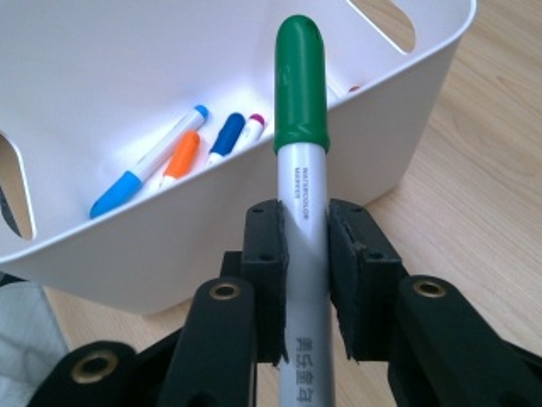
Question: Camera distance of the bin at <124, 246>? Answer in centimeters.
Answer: 16.1

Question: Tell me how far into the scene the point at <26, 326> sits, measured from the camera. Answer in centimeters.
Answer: 34.9

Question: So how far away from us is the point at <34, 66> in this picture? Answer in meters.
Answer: 0.253

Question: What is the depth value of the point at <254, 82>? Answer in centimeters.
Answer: 34.8

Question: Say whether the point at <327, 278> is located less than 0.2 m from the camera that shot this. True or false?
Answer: True.

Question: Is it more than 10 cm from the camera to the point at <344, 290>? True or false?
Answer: False.

